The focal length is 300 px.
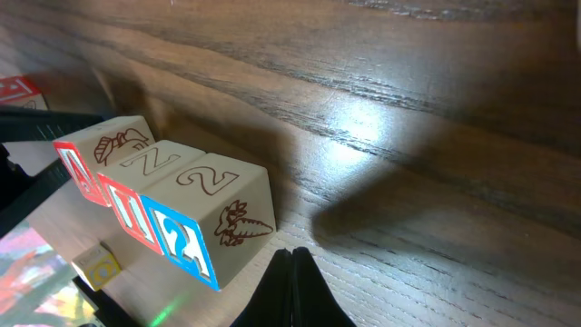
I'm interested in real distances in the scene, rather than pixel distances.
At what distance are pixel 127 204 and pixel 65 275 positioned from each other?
4.265ft

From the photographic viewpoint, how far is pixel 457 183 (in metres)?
0.06

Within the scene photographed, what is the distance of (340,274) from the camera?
10.0cm

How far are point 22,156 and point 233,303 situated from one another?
0.33 m

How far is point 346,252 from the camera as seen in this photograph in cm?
9.3

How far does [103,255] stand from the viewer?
306 mm

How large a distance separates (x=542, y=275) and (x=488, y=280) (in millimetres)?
10

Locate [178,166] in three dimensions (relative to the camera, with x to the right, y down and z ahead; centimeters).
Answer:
(-3.8, 0.2, 10.3)

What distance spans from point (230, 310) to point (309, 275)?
0.13m

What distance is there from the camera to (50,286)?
1050 millimetres

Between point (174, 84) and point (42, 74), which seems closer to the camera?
point (174, 84)

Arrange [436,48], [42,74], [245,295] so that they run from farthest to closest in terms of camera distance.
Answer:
[42,74]
[245,295]
[436,48]

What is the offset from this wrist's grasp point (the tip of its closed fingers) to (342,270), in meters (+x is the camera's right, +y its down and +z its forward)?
(0.018, 0.001, 0.003)

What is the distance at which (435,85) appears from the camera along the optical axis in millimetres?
56

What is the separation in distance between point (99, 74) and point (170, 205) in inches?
3.50

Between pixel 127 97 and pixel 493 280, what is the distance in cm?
14.4

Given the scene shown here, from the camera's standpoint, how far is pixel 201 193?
8.8 centimetres

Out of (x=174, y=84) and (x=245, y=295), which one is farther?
(x=245, y=295)

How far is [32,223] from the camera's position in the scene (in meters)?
0.72

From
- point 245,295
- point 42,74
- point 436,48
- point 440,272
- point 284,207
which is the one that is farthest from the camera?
point 42,74

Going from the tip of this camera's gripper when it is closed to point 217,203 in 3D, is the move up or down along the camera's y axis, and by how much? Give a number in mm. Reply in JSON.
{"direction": "up", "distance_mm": 23}

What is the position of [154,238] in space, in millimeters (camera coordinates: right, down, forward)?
(-47, 27, 103)

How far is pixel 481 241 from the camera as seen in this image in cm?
6.5

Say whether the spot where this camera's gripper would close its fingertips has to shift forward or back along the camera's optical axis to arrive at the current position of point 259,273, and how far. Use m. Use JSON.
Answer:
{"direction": "forward", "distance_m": 0.040}

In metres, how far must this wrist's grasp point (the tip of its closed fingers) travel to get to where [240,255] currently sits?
0.02

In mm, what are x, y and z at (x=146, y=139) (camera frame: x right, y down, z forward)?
(-62, -10, 129)
